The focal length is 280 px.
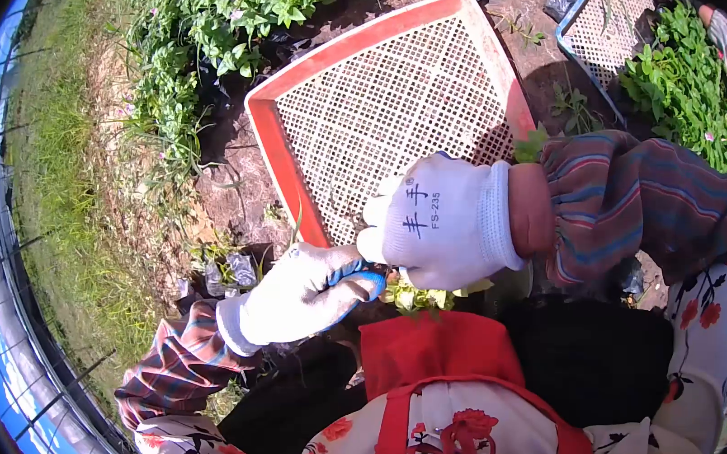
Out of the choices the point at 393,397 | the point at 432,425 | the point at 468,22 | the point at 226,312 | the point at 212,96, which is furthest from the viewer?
the point at 212,96

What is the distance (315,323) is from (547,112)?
1.492 feet

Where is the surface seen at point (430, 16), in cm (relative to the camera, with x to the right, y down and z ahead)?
(10.0, -33.2, 33.2)

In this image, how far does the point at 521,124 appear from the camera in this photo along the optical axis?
0.342 m

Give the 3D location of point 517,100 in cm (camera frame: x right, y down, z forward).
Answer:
(22.2, -18.5, 32.7)

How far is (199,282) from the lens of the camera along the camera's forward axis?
63.7cm

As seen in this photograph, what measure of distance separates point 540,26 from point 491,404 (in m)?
0.545

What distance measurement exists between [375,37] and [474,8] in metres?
0.164

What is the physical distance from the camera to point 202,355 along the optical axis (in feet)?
0.605

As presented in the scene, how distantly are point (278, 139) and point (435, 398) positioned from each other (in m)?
0.469

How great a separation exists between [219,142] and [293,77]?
230mm

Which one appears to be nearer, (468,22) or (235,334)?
(235,334)

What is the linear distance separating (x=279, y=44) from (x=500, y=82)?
36.6 centimetres

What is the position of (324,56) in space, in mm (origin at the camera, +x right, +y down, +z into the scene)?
(-67, -279, 388)

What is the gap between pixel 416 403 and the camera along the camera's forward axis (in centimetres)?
20.7

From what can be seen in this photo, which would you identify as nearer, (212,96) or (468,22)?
(468,22)

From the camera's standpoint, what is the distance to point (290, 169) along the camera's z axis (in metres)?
0.486

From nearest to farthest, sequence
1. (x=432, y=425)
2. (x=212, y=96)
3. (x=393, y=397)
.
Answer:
(x=432, y=425)
(x=393, y=397)
(x=212, y=96)

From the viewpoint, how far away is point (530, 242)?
14.6 cm

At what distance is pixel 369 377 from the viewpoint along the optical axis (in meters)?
0.360

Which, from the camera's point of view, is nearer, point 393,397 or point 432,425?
point 432,425

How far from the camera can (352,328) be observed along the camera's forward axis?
54.0cm

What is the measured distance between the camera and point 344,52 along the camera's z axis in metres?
0.397
